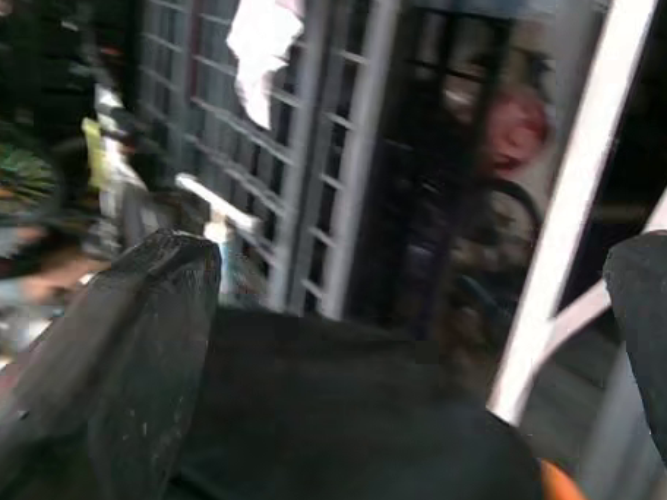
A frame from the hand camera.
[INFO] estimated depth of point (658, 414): 8.4 centimetres
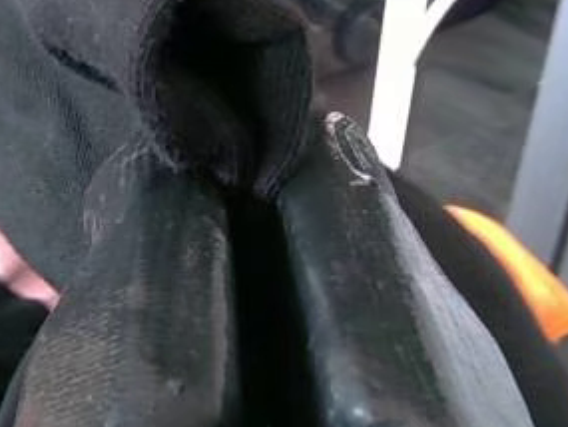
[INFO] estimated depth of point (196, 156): 7.4 centimetres
